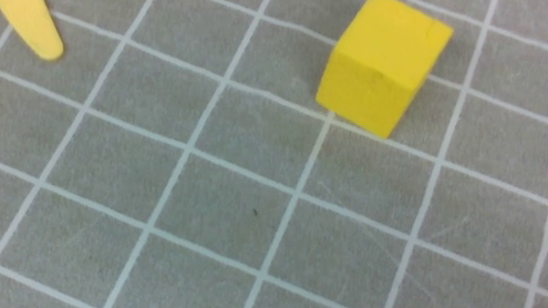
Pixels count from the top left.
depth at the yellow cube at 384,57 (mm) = 258
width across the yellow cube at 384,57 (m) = 0.035
